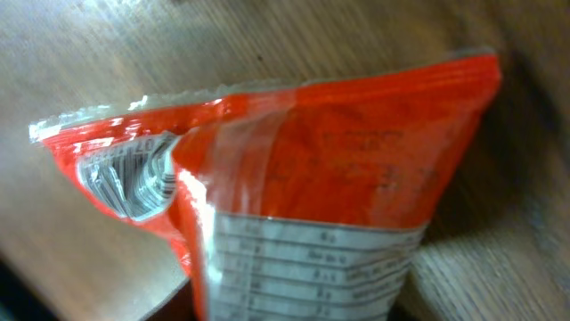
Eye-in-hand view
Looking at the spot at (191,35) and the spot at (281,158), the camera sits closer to the spot at (281,158).
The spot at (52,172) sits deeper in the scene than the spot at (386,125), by 3.3 in.
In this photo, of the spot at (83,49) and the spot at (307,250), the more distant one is the spot at (83,49).
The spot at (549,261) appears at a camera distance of 2.9 in.
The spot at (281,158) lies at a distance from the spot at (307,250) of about 0.8 in.
